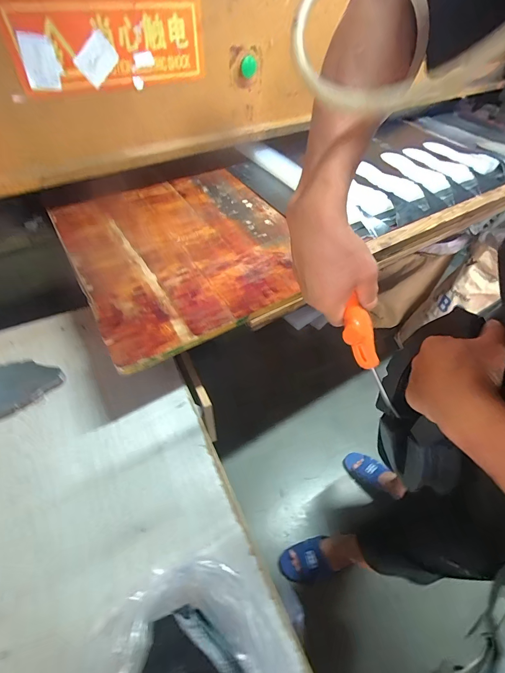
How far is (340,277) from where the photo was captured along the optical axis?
309mm

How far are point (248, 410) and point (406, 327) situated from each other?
2.766 ft

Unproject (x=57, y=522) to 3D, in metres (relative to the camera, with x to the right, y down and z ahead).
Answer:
(-0.278, 0.266, 0.448)

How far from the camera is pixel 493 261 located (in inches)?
41.37

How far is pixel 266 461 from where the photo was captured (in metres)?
1.20

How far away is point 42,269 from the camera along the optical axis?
0.77 metres

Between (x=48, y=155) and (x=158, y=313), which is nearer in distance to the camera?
(x=158, y=313)

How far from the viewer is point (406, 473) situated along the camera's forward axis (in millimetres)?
421

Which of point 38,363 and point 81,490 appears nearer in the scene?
point 81,490

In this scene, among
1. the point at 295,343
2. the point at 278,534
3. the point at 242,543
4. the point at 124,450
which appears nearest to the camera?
the point at 242,543

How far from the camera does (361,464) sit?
118.9 centimetres

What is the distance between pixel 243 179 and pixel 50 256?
527 millimetres

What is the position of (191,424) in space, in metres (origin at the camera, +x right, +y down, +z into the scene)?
(-0.105, 0.151, 0.537)

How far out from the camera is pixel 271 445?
4.048ft

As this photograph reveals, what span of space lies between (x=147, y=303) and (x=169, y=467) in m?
0.27

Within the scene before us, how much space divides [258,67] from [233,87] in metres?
0.07

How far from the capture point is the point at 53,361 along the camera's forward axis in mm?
595

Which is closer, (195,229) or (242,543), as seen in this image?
(242,543)

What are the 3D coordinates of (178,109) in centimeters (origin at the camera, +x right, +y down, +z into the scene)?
(-17.2, -52.9, 72.9)

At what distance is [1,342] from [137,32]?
2.168 ft

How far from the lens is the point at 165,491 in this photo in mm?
471

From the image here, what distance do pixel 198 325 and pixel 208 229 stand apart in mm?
280

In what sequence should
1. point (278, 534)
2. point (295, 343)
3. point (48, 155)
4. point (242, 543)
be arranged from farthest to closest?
point (295, 343), point (278, 534), point (48, 155), point (242, 543)
